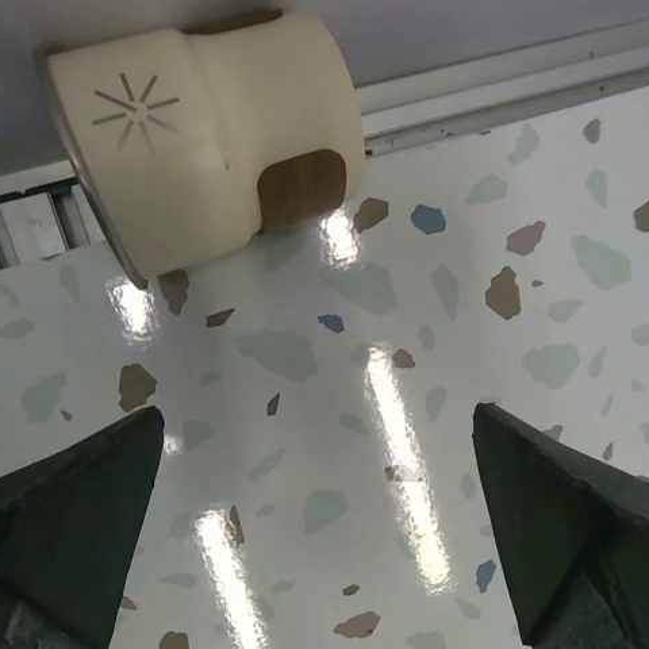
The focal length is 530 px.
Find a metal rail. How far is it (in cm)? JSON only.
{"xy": [542, 61], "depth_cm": 24.3}
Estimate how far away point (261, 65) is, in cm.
15.3
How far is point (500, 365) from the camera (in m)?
0.238
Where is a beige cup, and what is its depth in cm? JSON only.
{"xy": [198, 135], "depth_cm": 14.6}
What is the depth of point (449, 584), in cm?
24.3
